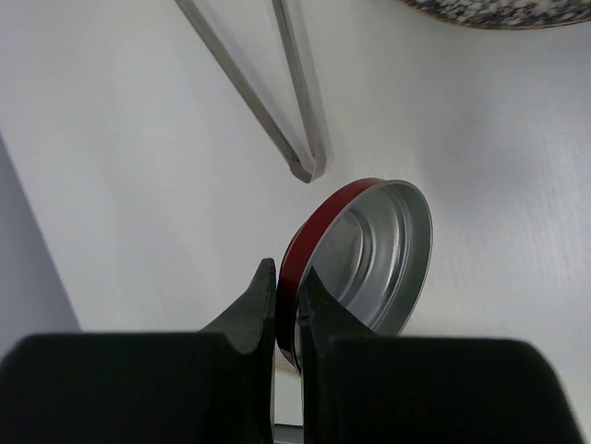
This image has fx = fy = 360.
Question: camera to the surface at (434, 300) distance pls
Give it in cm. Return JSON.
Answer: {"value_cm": 27.2}

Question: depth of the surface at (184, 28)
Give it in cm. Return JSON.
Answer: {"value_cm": 30.6}

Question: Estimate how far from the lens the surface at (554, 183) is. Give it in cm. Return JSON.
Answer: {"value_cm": 21.9}

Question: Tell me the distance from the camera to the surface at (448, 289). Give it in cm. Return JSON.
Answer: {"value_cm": 26.5}

